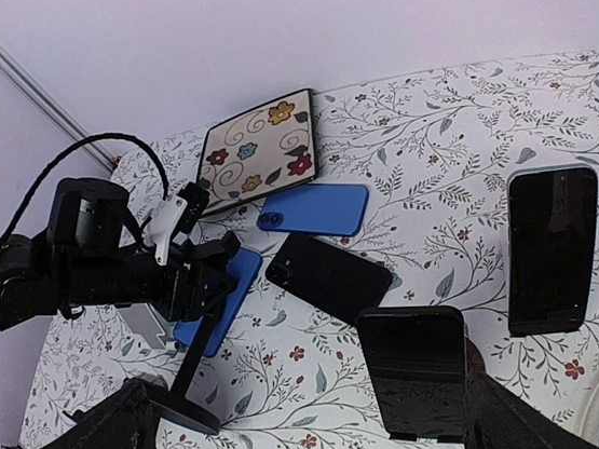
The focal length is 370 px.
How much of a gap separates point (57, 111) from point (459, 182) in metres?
0.84

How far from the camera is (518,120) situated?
40.2 cm

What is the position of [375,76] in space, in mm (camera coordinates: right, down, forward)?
(122, -240, 554)

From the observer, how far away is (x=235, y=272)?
18.52 inches

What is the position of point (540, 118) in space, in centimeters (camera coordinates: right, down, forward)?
(30.9, -13.5, 38.8)

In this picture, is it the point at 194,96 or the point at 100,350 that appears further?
the point at 194,96

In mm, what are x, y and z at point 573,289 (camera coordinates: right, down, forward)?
(217, 53, 232)

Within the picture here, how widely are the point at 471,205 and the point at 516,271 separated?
14.5 cm

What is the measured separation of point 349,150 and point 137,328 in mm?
373

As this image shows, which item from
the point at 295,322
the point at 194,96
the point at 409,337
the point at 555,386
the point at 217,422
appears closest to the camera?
the point at 409,337

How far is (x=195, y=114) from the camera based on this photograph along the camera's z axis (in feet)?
2.28

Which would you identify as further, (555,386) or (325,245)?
(325,245)

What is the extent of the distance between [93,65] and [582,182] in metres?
0.78

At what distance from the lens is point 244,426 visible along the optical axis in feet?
1.16

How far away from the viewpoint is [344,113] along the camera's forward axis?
21.51 inches

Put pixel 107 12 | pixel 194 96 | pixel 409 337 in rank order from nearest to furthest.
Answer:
pixel 409 337
pixel 107 12
pixel 194 96

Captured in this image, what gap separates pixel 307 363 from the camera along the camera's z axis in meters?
0.37

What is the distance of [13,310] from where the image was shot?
0.808 feet

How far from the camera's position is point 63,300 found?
0.29 metres

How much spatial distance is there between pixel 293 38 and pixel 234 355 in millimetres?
460

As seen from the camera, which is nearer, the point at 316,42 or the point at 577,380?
the point at 577,380

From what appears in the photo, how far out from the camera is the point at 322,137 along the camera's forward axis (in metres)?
0.54

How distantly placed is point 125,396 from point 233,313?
0.36 meters
